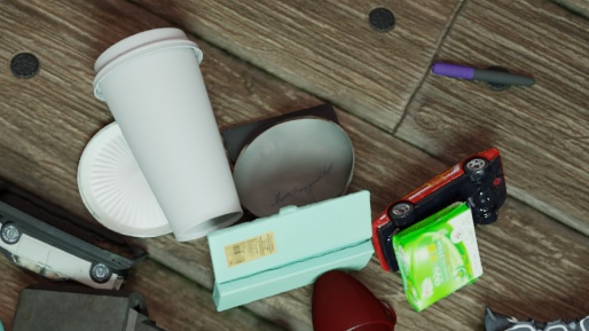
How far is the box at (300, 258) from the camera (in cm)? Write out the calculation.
Edges: (212, 270), (372, 221)
Physical size parallel to the image plane ≈ 18.6 cm
Size in pixels = √((372 - 212)² + (270 - 221)²) = 167 px
Focal length ≈ 1050 px
Depth = focal length · physical size / size in pixels = 1050 · 18.6 / 167 = 116.9 cm
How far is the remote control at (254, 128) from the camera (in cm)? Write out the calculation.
Edges: (224, 146), (334, 109)
Physical size parallel to the image plane ≈ 14.2 cm
Size in pixels = √((334 - 224)² + (146 - 109)²) = 116 px
Depth = focal length · physical size / size in pixels = 1050 · 14.2 / 116 = 128.5 cm
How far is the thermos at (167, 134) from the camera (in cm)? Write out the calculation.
Edges: (139, 32), (191, 240)
Physical size parallel to the image plane ≈ 24.4 cm
Size in pixels = √((191 - 139)² + (240 - 32)²) = 214 px
Depth = focal length · physical size / size in pixels = 1050 · 24.4 / 214 = 119.7 cm
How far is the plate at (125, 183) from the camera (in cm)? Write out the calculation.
Edges: (101, 128), (157, 236)
Physical size parallel to the image plane ≈ 14.5 cm
Size in pixels = √((157 - 101)² + (236 - 128)²) = 122 px
Depth = focal length · physical size / size in pixels = 1050 · 14.5 / 122 = 124.8 cm
